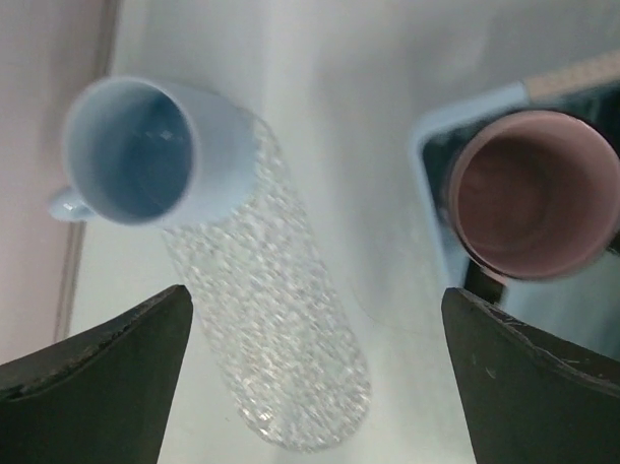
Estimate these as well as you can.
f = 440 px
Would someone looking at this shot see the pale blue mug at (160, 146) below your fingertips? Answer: no
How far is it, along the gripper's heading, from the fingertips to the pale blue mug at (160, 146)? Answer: 19.8cm
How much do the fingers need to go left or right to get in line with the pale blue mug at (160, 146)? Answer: left 12.4cm
